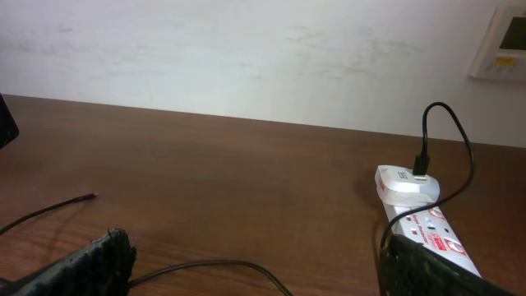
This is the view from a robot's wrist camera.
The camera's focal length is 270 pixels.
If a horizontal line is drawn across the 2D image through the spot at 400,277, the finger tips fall above it.
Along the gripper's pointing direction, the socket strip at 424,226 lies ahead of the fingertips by 6.8 inches.
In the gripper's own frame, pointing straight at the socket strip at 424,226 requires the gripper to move down.
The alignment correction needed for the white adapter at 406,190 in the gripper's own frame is 7.1 inches right and 4.6 inches down.
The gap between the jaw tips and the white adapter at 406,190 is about 11.8 inches.
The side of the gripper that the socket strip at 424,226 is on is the right.
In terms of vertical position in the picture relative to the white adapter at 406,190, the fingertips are further down.
